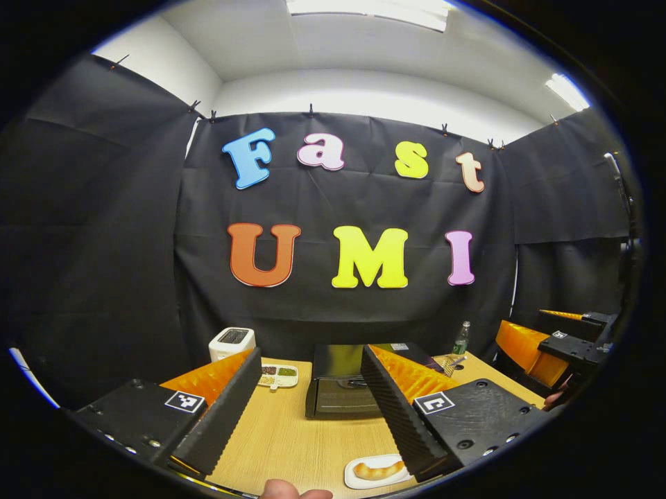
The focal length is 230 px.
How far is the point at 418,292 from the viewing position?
3.003ft

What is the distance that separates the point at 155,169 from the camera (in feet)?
2.049

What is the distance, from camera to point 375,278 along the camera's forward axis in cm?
92.2

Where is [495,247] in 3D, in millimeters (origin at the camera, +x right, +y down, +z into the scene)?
(836, -21, 913)

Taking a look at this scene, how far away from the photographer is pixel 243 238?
2.898 ft

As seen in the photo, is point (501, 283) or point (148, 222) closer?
point (148, 222)

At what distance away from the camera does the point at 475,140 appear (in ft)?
3.220

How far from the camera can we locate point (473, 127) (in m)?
1.058

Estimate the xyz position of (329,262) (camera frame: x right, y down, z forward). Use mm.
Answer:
(-12, 60, 912)

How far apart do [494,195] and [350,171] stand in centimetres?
80.4

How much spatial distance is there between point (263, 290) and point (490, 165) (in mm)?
1421

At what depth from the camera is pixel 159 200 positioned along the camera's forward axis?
26.41 inches

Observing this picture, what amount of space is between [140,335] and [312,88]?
1.675 m

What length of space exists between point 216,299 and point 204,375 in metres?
0.851

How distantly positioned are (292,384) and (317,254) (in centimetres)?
57.3

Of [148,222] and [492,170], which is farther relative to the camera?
[492,170]

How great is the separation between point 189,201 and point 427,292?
3.748 ft

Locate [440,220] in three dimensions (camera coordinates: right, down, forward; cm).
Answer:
(49.7, -15.1, 92.8)

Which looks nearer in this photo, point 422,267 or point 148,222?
point 148,222

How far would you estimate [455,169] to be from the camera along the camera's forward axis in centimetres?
96.2

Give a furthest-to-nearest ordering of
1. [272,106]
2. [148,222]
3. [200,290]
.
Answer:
[272,106] → [200,290] → [148,222]

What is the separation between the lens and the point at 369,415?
38.9 centimetres

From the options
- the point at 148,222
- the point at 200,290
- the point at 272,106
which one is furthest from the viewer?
the point at 272,106
